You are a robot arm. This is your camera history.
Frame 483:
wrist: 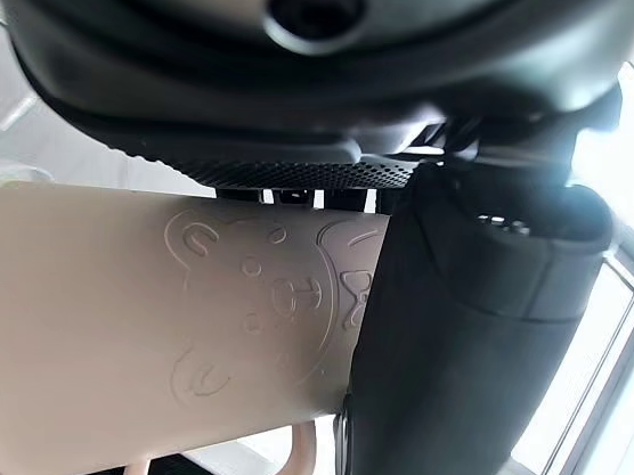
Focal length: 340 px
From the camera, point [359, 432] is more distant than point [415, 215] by 22 millimetres.
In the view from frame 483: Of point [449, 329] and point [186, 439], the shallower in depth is point [449, 329].
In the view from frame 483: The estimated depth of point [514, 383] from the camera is 72 millimetres.
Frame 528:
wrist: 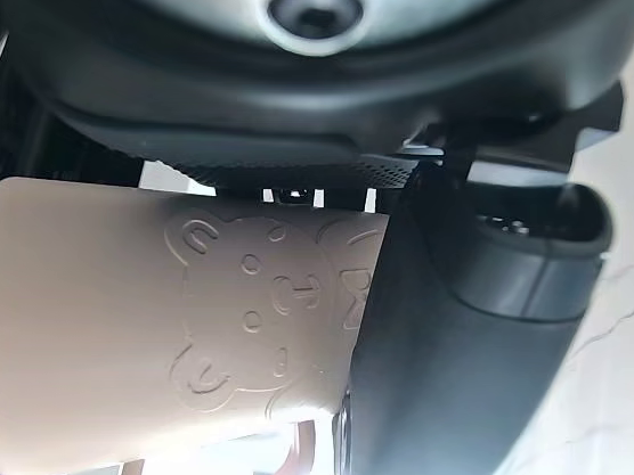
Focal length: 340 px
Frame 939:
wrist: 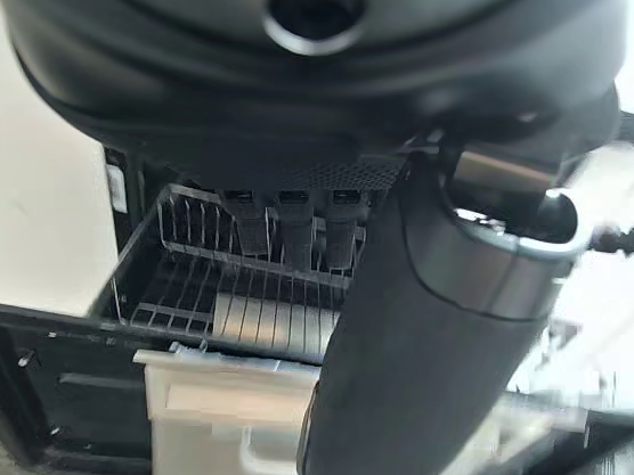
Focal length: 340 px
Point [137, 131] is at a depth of 67 millimetres.
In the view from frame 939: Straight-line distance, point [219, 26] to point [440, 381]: 75 millimetres.
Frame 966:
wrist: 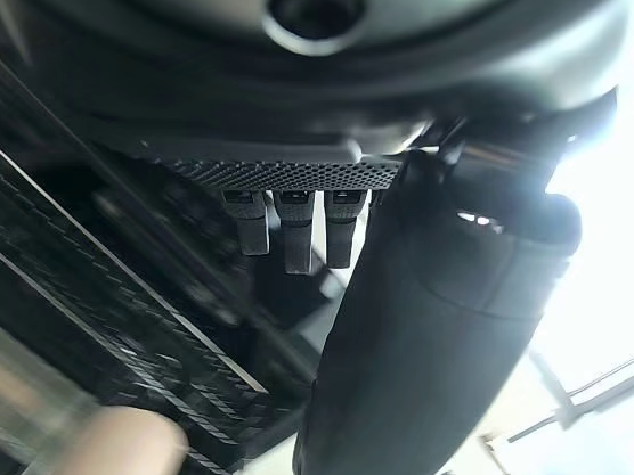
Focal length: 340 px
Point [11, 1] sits 47 millimetres from the camera.
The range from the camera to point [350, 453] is 88 millimetres.
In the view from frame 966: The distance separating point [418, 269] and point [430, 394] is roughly 31 millimetres.
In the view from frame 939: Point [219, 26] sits 52 millimetres from the camera.
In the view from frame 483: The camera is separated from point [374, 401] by 90 millimetres.
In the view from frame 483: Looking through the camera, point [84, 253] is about 89 millimetres away.
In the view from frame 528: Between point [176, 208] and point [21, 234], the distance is 35 millimetres.
